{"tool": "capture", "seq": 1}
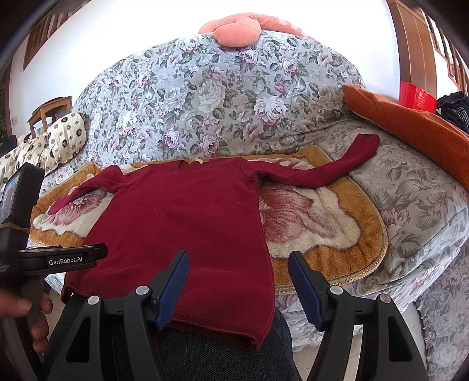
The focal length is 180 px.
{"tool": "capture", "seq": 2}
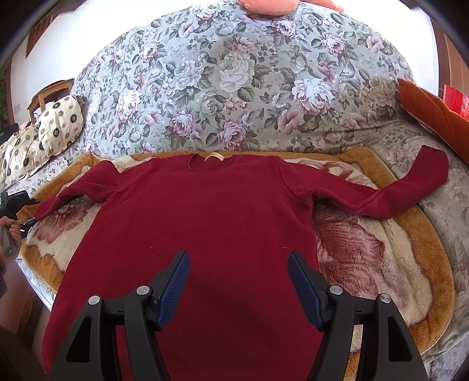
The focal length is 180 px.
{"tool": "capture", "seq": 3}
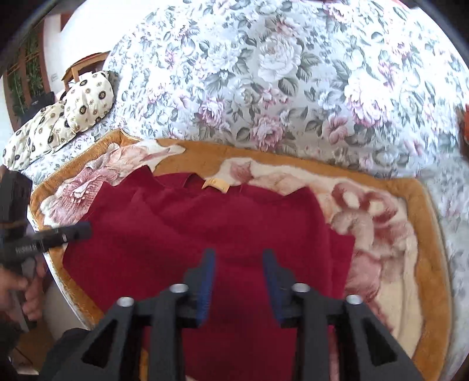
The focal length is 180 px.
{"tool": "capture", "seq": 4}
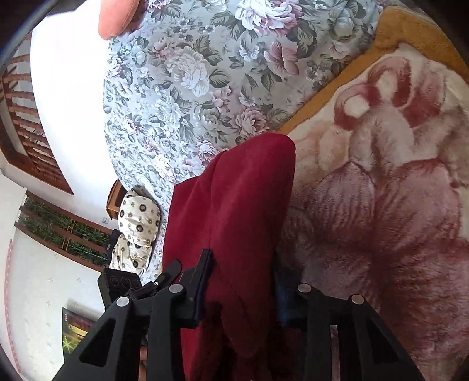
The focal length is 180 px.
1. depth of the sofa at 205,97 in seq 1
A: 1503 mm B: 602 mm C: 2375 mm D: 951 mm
B
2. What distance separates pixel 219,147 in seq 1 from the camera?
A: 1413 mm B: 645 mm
B
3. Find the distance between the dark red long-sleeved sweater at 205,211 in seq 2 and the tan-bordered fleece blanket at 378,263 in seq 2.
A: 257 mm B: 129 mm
A
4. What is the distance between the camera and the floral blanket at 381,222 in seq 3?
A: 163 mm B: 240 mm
B
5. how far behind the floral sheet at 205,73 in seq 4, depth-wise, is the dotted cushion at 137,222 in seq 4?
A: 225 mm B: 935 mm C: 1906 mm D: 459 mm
D
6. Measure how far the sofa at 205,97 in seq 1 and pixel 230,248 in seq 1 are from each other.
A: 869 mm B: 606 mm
B
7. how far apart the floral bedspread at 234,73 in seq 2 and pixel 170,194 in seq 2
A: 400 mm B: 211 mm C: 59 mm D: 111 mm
A
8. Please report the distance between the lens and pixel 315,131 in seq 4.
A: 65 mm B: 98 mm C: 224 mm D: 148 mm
C
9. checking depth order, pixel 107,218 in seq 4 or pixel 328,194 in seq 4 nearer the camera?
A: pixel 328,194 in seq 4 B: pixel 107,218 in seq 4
A
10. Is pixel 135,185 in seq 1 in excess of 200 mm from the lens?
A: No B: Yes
B
